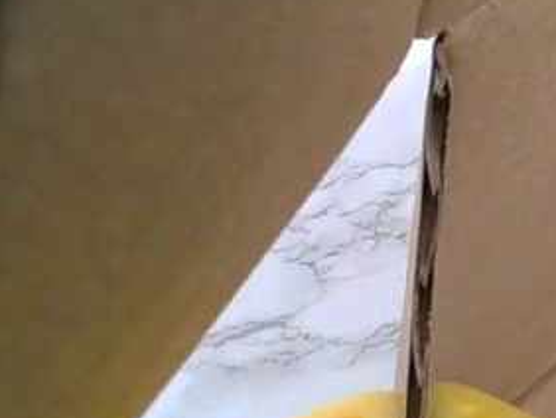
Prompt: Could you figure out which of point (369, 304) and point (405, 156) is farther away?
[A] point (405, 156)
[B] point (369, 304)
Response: [A] point (405, 156)

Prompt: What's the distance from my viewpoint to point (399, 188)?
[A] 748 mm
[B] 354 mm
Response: [B] 354 mm

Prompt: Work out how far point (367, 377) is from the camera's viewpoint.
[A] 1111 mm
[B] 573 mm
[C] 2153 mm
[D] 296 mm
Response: [D] 296 mm

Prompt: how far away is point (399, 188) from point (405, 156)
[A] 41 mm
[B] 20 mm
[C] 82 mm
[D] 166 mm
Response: [B] 20 mm

